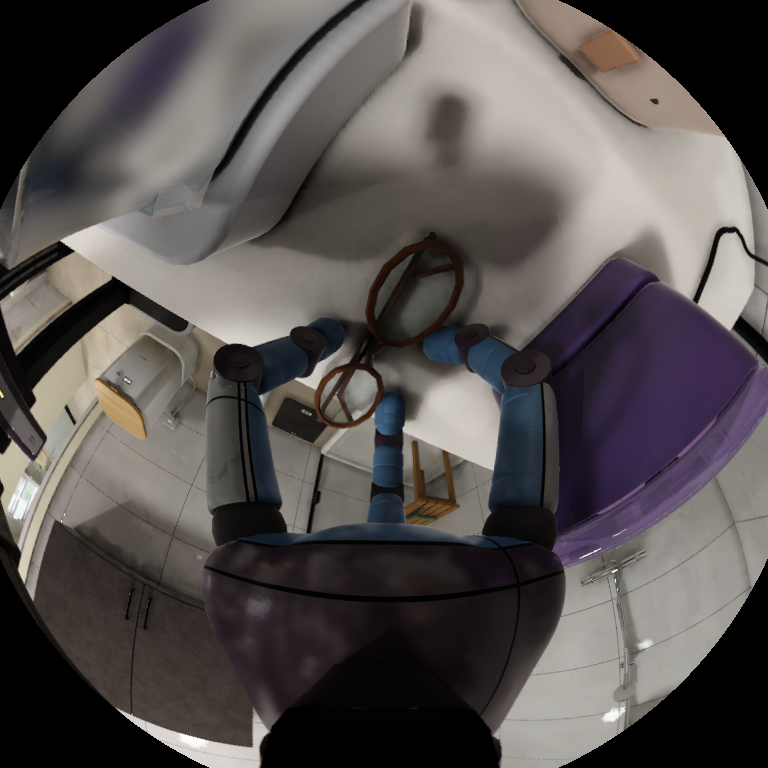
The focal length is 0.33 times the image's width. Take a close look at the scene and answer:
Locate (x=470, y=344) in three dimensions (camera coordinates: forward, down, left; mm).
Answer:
(98, -16, -35)

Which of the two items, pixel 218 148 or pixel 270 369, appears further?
pixel 270 369

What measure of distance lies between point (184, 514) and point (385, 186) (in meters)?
1.428

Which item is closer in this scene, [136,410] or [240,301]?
[240,301]

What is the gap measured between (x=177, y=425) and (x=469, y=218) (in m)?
1.600

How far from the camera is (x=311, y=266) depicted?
0.107 m

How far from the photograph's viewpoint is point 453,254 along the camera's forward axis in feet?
0.296

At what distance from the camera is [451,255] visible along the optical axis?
0.297 ft

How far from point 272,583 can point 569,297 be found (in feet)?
0.542

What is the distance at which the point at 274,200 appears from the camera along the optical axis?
6.8 centimetres

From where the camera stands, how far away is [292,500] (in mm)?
1286

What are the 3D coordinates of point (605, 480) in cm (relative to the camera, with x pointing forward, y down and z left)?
(6.3, 3.5, -8.1)

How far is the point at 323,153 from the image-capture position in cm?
7.3

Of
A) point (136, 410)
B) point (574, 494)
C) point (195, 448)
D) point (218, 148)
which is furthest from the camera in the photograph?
point (195, 448)

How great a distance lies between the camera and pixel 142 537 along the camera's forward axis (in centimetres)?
62.5

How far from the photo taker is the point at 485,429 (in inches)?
7.15

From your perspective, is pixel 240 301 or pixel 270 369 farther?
pixel 240 301

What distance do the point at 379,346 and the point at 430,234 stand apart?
0.185ft

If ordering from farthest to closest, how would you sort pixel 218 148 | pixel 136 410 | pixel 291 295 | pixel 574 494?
pixel 136 410 > pixel 291 295 > pixel 574 494 > pixel 218 148

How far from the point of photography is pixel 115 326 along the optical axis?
979mm

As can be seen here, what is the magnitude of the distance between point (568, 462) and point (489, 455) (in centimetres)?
13.0

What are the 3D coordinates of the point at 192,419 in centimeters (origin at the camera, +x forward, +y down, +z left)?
(118.2, 20.7, 111.8)

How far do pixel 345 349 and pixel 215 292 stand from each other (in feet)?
0.270
